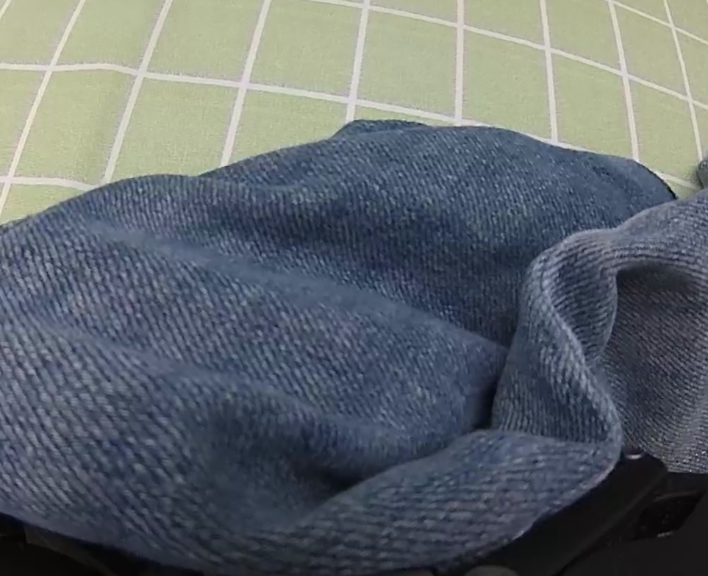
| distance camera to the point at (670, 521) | 0.081m |
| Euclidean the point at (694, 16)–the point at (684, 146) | 0.123m |
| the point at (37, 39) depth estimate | 0.221m |
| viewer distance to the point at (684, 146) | 0.261m |
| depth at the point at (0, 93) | 0.213m |
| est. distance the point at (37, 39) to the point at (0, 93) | 0.034m |
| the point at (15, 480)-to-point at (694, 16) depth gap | 0.239m |
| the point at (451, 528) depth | 0.063m |
